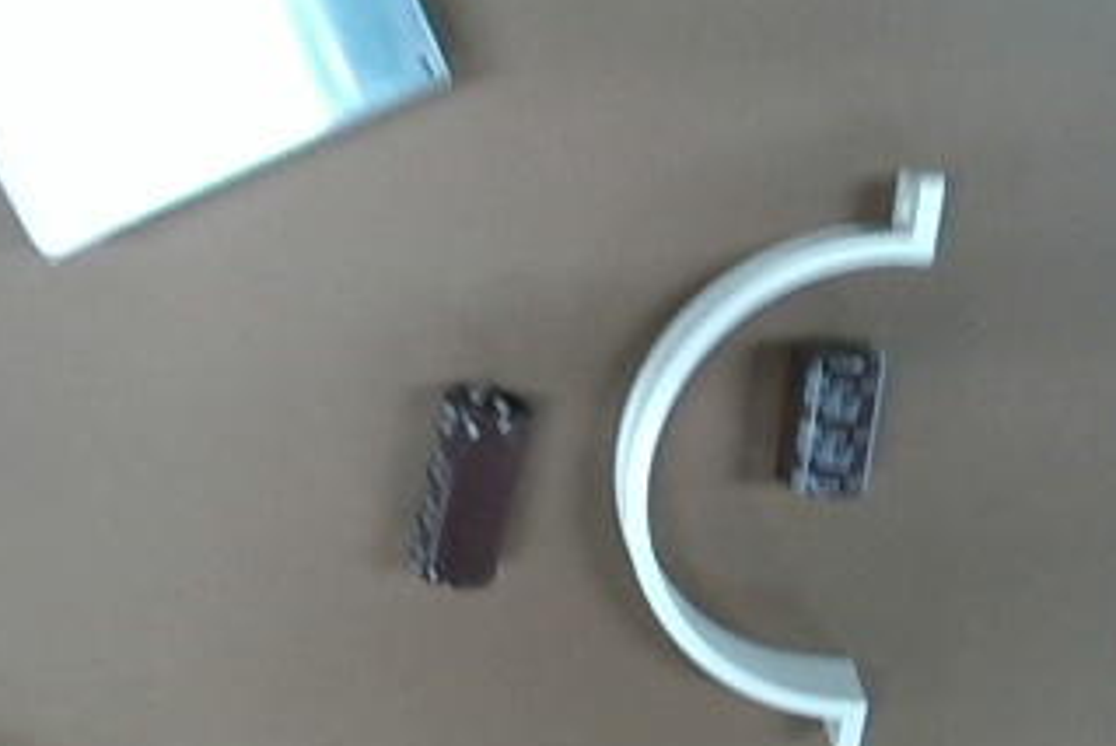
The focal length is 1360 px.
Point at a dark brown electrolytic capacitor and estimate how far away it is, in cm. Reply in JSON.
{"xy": [477, 422], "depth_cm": 42.5}
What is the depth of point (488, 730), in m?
0.483
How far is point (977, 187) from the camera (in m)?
0.437
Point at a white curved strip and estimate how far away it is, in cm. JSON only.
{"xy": [813, 684], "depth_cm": 46.2}
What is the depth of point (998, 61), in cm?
42.7
